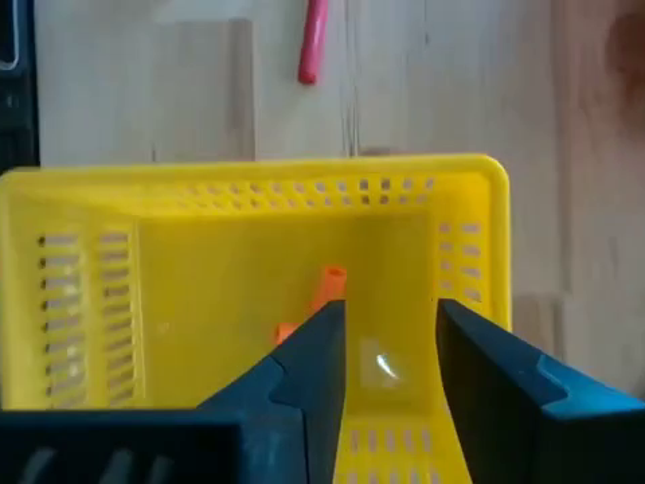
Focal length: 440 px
Prompt: How far from the point at column 485, row 178 is the point at column 156, row 397? Use centimetres.
Response: 16.1 centimeters

Prompt: How much distance separates the camera from the point at column 211, row 418? Use centimetres.
Response: 3.5 centimeters

Prompt: Checking: how far is the point at column 638, row 78 from my camera right now? Use centimetres.
Response: 16.6 centimeters

Prompt: So how far away from us is the point at column 156, row 397 in this picture? Use centimetres.
Response: 19.1 centimeters

